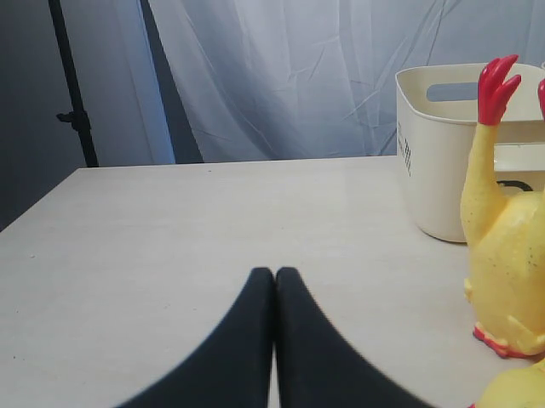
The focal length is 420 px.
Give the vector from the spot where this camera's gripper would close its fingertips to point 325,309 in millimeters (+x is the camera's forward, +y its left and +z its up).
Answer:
(268, -49, -83)

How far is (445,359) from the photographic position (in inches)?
12.96

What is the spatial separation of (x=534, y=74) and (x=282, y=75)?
1.386 ft

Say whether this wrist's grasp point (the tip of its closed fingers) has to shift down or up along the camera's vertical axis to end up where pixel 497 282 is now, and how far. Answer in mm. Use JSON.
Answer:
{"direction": "down", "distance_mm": 37}

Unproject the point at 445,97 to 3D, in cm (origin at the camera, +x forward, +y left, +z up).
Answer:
(62.4, -25.8, 13.0)

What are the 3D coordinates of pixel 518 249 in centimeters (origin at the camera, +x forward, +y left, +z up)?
(28.1, -16.4, -4.3)

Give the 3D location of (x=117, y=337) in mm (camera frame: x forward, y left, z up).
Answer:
(380, 138, -137)

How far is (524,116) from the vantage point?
546 mm

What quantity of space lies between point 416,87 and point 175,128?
2.028 ft

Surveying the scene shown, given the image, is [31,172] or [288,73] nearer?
[288,73]

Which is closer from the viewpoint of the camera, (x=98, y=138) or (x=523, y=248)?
(x=523, y=248)

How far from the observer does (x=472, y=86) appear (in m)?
0.618

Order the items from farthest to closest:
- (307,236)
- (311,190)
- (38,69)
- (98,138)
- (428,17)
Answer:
(98,138), (38,69), (428,17), (311,190), (307,236)

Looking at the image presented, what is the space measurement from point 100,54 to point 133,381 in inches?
32.47

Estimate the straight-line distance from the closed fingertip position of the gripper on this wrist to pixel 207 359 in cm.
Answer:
4.9

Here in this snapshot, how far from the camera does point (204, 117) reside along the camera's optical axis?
3.097 ft

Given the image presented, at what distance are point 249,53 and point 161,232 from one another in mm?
431

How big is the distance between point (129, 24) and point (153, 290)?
27.60 inches

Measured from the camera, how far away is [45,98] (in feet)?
3.002

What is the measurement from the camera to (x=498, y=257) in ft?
0.957

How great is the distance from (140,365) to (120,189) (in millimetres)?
361

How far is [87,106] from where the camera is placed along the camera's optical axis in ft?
3.206

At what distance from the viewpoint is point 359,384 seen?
6.5 cm

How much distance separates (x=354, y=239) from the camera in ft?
1.580

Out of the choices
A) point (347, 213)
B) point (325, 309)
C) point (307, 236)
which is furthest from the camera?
point (347, 213)

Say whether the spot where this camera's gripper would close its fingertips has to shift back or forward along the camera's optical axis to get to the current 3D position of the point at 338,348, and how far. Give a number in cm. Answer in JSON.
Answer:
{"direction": "back", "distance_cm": 4.3}

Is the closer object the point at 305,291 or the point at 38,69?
the point at 305,291
